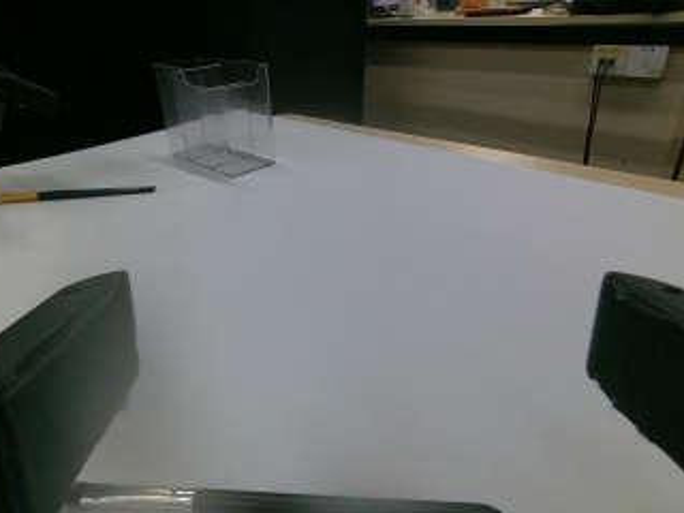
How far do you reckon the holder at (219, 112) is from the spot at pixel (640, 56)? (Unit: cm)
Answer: 125.6
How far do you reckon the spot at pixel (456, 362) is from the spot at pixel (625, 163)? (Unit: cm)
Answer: 142.1
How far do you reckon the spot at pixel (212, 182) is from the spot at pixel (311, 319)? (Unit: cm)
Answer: 24.5
